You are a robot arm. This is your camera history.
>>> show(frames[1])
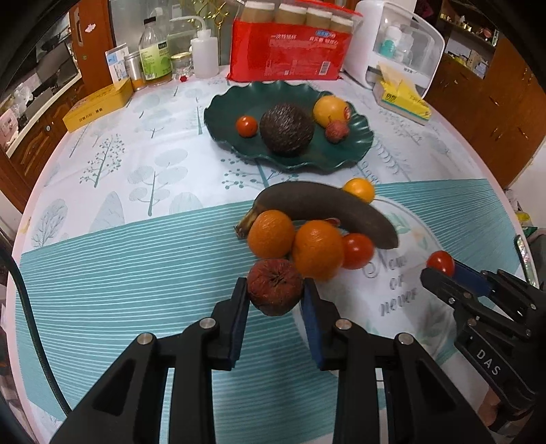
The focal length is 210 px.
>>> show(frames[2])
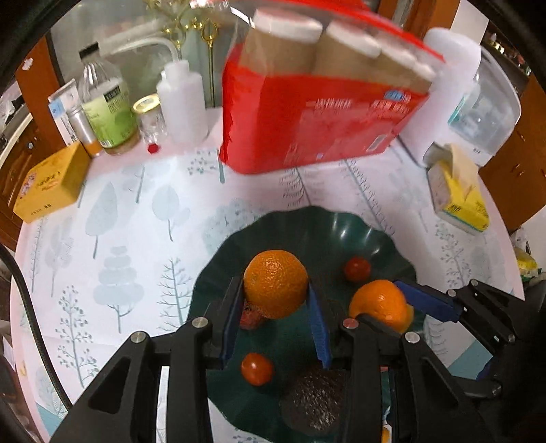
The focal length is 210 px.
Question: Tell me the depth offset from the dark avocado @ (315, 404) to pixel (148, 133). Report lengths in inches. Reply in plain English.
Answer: Depth-wise, pixel (148, 133) exceeds the dark avocado @ (315, 404) by 6.2 inches.

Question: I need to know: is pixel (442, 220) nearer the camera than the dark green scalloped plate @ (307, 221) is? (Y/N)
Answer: N

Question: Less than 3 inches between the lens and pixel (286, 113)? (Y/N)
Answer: N

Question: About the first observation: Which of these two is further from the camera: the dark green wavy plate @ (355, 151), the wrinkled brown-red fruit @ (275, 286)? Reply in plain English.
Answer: Ranking the dark green wavy plate @ (355, 151) and the wrinkled brown-red fruit @ (275, 286) by depth, the farther comes out as the dark green wavy plate.

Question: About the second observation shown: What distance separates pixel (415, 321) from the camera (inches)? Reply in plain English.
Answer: The distance from the camera to pixel (415, 321) is 6.9 inches.

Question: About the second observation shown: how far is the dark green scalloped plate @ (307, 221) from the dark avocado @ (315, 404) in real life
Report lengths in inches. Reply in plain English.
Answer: The dark avocado @ (315, 404) and the dark green scalloped plate @ (307, 221) are 6.7 inches apart.

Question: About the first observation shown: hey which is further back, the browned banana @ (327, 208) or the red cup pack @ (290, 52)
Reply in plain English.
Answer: Depth comparison of the browned banana @ (327, 208) and the red cup pack @ (290, 52): the farther is the red cup pack.

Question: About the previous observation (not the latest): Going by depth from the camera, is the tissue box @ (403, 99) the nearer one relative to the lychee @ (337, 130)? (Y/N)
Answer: N

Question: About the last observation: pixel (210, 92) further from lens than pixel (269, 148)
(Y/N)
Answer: Y

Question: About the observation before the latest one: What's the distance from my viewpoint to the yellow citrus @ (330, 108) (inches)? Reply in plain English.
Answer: The yellow citrus @ (330, 108) appears at a camera distance of 9.7 inches.

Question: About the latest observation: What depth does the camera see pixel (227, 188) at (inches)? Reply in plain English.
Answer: Pixel (227, 188) appears at a camera distance of 9.8 inches.

